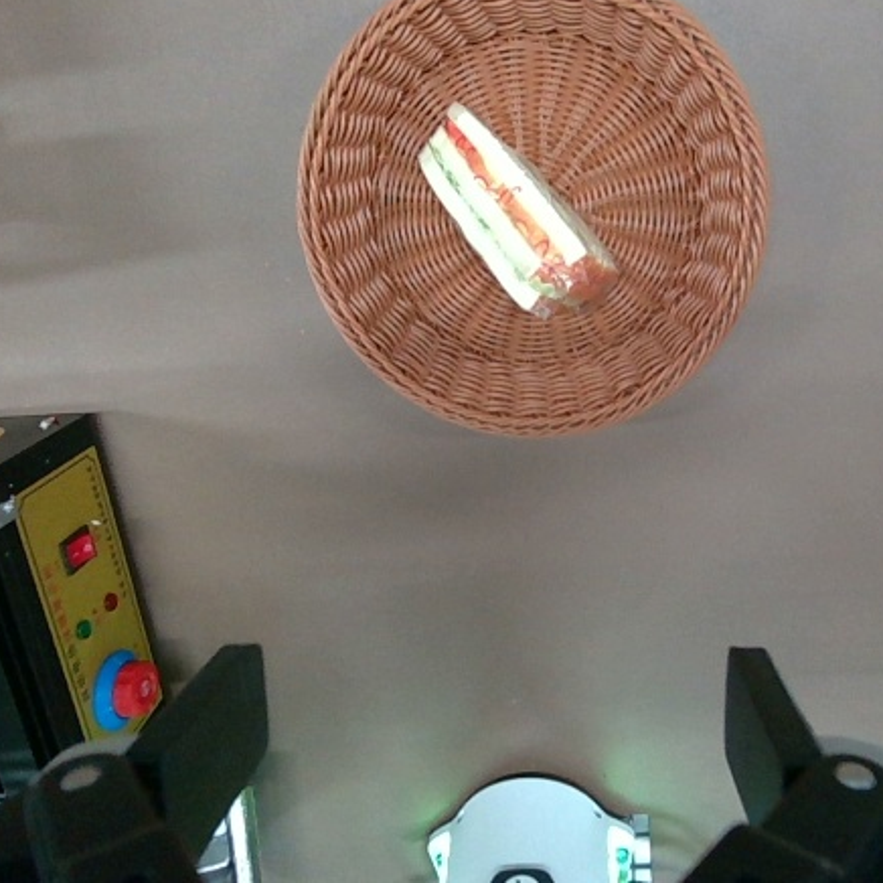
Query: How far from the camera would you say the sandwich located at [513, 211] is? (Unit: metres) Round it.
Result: 0.45 m
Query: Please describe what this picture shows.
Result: The picture shows a wrapped sandwich in a round wicker basket on a plain grey surface, with a black and yellow control panel at the left, a white rounded device at the bottom, and black gripper fingers in the lower corners.
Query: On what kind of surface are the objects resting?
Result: A plain, greyish surface
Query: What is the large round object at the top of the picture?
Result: A woven wicker basket
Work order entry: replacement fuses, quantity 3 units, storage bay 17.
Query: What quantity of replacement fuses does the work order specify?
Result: 3 units
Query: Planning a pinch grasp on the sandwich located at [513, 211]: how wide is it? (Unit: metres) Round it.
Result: 0.05 m
